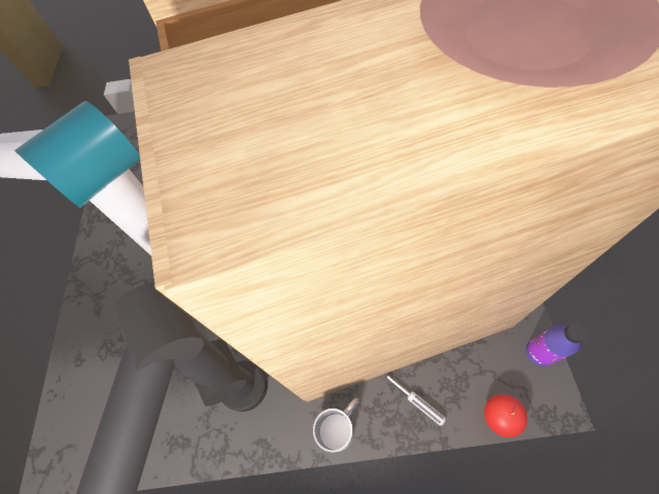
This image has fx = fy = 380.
From this vantage point, how far off is the surface at (418,455)? Give it in cm. Answer in a sentence.
Answer:
The picture puts the surface at (418,455) at a depth of 138 cm.
the bottle located at (555,344) further from lens than the surface at (87,215)
Answer:
No
What depth would a depth sensor at the camera report for the screwdriver located at (422,404)? Give it in cm. Answer in a sentence.
Answer:
Measured from the camera, the screwdriver located at (422,404) is 73 cm away.
how much deeper in the frame is the surface at (551,338) than the surface at (164,72)
Give it in cm. Answer in a sentence.
Answer:
The surface at (551,338) sits deeper in the scene than the surface at (164,72), by 36 cm.
